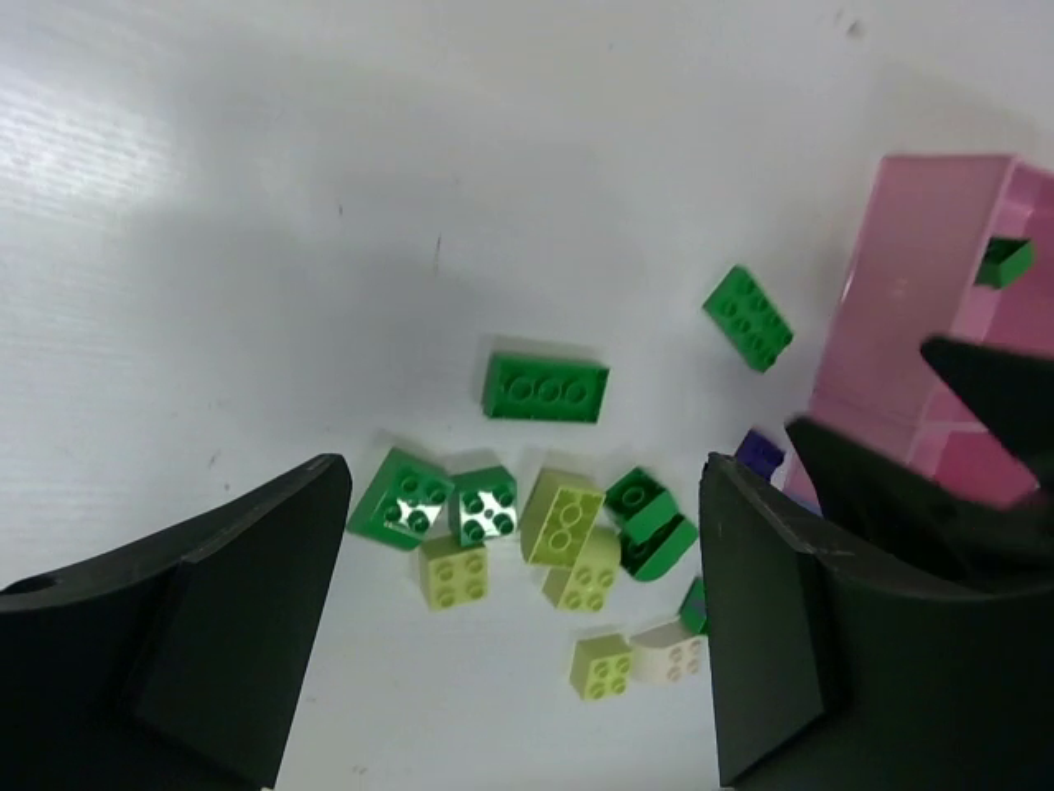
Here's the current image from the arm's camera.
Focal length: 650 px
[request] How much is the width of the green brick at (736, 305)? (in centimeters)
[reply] 3.3 cm, roughly.
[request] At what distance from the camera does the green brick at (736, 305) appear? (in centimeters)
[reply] I'd estimate 36.5 cm.
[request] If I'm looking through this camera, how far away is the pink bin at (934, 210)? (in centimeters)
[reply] It's about 36.2 cm away.
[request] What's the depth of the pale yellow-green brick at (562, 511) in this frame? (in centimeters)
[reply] It's about 34.5 cm away.
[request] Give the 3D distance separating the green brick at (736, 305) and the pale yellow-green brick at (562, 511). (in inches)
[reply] Roughly 6.0 in.
